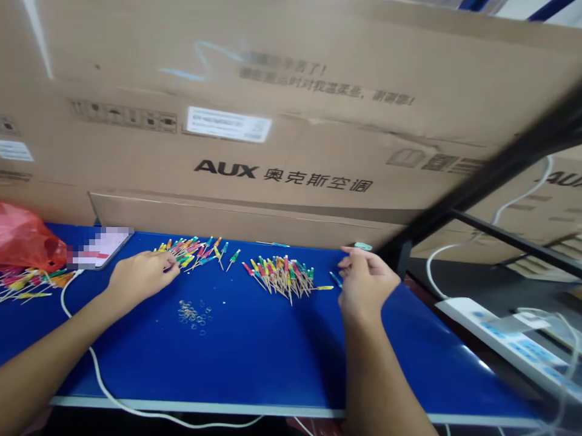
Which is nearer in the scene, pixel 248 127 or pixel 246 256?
pixel 248 127

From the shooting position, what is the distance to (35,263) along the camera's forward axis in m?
0.22

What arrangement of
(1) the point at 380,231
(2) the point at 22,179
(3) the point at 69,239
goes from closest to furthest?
(2) the point at 22,179 → (3) the point at 69,239 → (1) the point at 380,231

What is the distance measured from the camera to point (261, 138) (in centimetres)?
35.7

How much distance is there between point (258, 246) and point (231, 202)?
187 mm

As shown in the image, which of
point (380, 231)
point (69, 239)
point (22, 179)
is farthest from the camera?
point (380, 231)

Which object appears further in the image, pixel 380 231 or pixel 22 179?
pixel 380 231

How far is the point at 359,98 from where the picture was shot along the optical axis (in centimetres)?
37.6

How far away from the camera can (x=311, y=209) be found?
54.3 cm

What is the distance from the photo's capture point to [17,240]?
239mm

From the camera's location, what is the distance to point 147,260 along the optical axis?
26.3 cm

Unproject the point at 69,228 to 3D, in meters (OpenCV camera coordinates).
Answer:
(-0.576, 0.041, 0.353)

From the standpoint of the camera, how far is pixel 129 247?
38.3 centimetres

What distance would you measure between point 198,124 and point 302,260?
0.49 m

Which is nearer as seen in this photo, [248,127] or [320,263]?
[248,127]

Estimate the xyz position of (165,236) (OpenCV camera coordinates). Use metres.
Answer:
(-0.332, 0.071, 0.458)

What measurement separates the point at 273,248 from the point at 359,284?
0.27 m

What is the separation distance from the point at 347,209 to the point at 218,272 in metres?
0.38

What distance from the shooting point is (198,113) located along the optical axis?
0.29 metres

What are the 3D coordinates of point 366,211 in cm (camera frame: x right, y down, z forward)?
(17.3, -2.2, 58.6)

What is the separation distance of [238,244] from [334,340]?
12.23 inches

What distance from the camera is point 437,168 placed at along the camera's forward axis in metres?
0.53

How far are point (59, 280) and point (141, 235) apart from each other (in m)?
0.20
